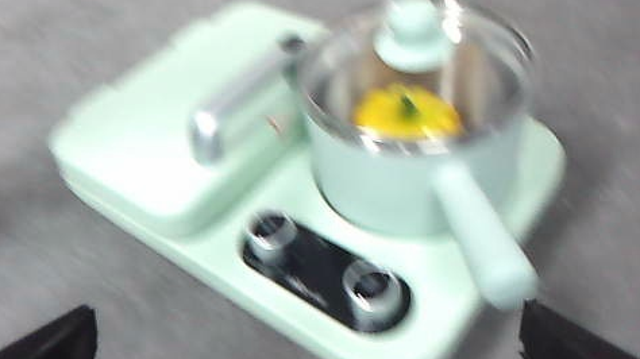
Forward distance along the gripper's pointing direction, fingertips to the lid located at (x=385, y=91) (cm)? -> The lid located at (x=385, y=91): 35.3 cm.
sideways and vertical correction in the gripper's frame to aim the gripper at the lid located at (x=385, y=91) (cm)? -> You'd move 5.9 cm to the right and 3.4 cm down.
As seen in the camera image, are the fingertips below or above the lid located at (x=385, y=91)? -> The fingertips appear below the lid located at (x=385, y=91) in the camera image.
